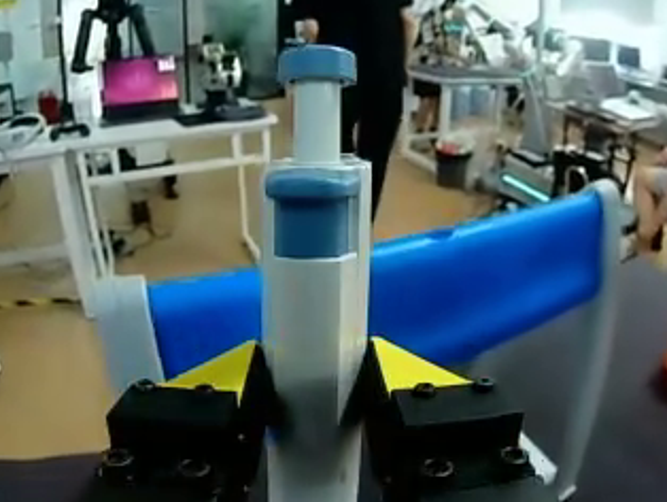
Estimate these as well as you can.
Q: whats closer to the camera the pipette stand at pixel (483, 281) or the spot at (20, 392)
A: the pipette stand at pixel (483, 281)
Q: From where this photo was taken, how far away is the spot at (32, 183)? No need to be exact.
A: about 10ft
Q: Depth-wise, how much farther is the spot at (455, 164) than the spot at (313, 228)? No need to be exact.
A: about 9ft
